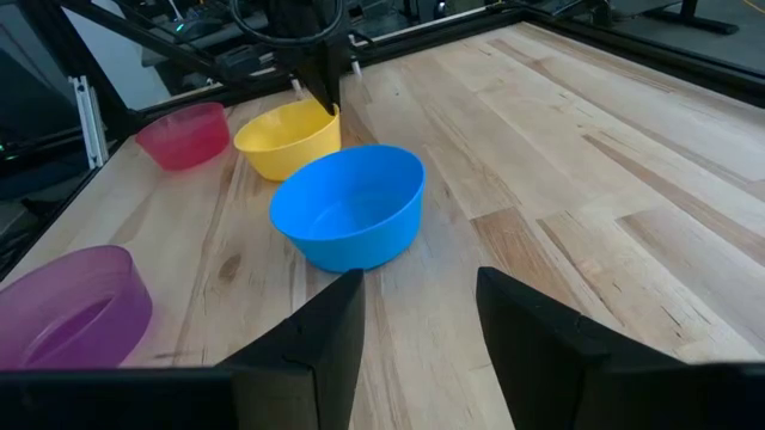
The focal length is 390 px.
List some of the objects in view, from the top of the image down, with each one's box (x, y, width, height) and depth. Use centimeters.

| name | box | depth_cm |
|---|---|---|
| red bowl | [136, 103, 94, 68] | 48.8 |
| blue bowl | [270, 145, 156, 127] | 34.6 |
| purple bowl | [0, 246, 152, 124] | 31.9 |

